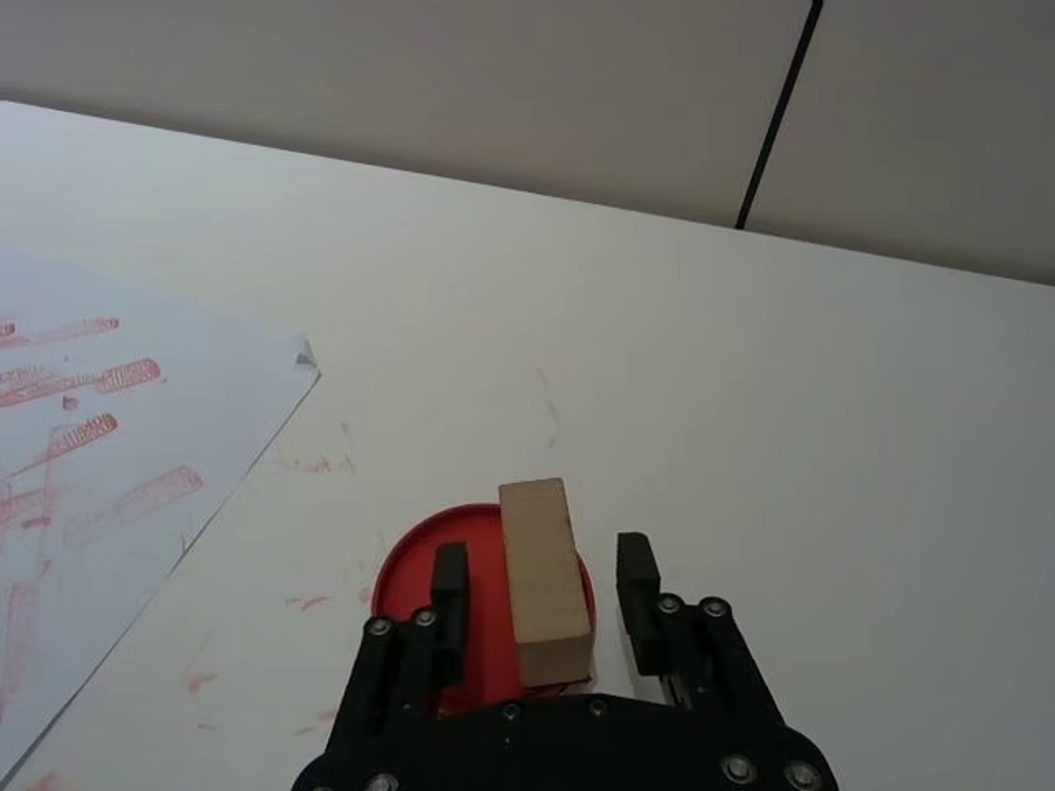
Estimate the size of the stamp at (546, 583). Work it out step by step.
Actual size ≈ 5.0 cm
Edge pixels: (533, 481), (560, 682)
Apparent size = √((560 - 533)² + (682 - 481)²) = 203 px
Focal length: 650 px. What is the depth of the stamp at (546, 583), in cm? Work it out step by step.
Depth = focal length · actual size / apparent size = 650 · 5.0 / 203 = 16.0 cm
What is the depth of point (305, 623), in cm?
18.9
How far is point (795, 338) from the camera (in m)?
0.27
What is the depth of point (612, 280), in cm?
28.9
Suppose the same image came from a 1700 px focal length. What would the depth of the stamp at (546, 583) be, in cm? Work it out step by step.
Depth = focal length · actual size / apparent size = 1700 · 5.0 / 203 = 41.9 cm
